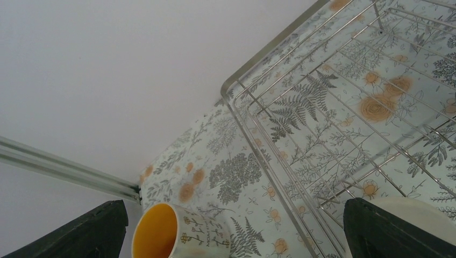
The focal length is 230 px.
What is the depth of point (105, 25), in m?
0.369
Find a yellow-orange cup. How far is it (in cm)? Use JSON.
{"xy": [192, 239], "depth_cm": 29.0}
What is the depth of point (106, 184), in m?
0.545
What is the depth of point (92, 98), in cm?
43.4
